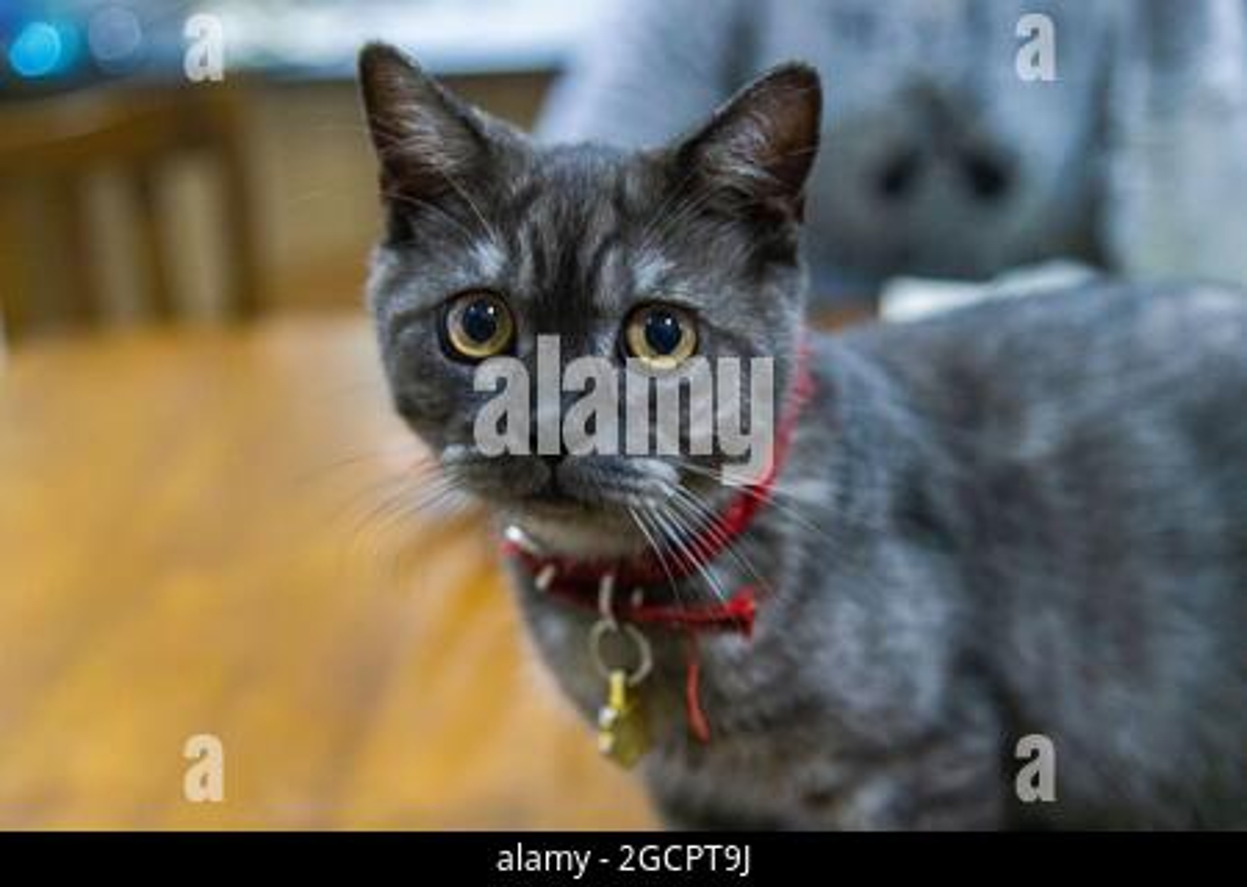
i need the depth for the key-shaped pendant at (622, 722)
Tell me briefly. The key-shaped pendant at (622, 722) lies at roughly 49.4 cm from the camera.
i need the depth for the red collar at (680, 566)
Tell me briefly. The red collar at (680, 566) lies at roughly 47.4 cm from the camera.
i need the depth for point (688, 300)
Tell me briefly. Point (688, 300) lies at roughly 45.0 cm from the camera.
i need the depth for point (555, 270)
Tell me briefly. Point (555, 270) lies at roughly 44.5 cm from the camera.
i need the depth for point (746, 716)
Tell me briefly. Point (746, 716) lies at roughly 48.6 cm from the camera.
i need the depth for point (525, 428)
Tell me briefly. Point (525, 428) lies at roughly 43.9 cm from the camera.
